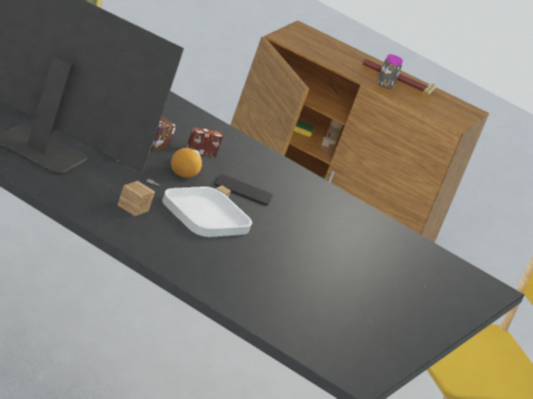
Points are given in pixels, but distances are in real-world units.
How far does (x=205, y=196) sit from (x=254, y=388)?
1244 mm

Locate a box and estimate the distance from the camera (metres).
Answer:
(205, 141), 4.939 metres

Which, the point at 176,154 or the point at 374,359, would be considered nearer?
the point at 374,359

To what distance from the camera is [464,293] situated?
15.494 feet

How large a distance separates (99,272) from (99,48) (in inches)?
69.96

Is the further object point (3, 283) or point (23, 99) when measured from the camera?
point (3, 283)

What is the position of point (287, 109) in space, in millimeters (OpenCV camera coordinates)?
(75, -317, 6092)

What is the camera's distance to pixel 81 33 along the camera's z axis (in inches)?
176.94

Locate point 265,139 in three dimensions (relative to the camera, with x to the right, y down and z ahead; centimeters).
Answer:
(-0.4, -21.6, 621.6)

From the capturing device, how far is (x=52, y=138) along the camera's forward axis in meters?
4.72

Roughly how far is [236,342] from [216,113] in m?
1.92

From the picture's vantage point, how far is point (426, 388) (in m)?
6.16

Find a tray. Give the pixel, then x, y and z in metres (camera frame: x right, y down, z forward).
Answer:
(206, 211), at (-0.160, 0.032, 4.650)

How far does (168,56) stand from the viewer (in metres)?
4.42

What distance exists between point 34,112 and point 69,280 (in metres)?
1.49

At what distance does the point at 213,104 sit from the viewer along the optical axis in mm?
7787

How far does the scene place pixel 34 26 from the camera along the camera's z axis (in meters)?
4.54

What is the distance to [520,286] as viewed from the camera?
221.94 inches
